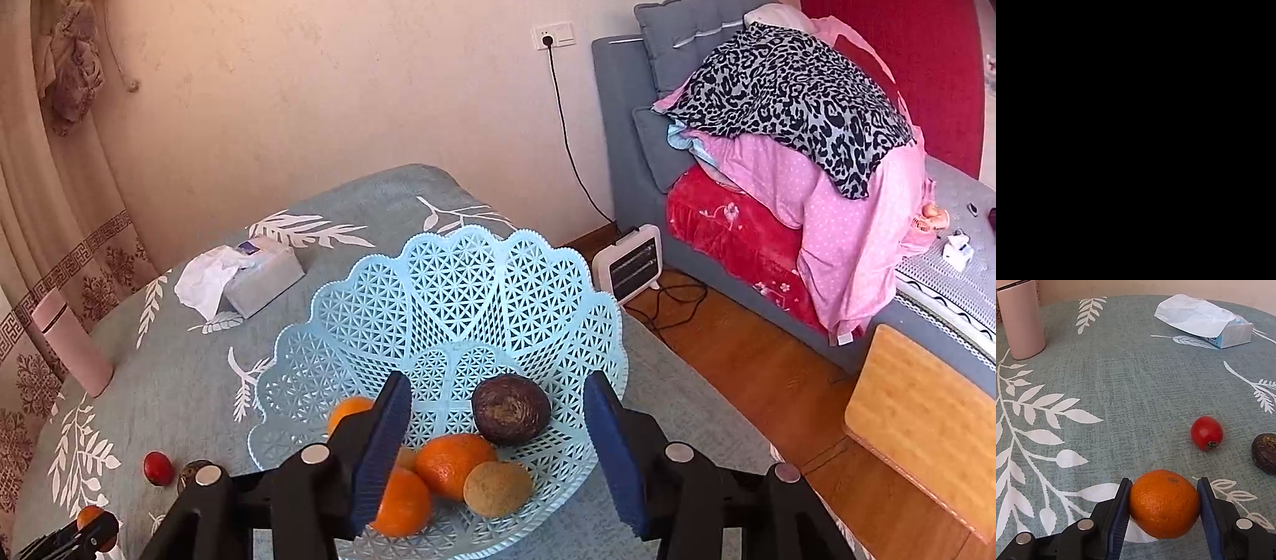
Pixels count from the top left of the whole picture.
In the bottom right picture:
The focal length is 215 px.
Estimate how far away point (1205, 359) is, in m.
0.287
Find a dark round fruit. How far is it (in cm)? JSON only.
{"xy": [1271, 453], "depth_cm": 16.5}
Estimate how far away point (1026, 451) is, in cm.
16.6
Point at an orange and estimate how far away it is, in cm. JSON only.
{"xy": [1164, 504], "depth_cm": 9.6}
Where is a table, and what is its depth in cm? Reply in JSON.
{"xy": [1105, 381], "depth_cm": 24.1}
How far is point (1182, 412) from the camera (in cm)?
21.7
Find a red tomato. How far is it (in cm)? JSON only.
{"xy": [1207, 432], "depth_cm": 17.4}
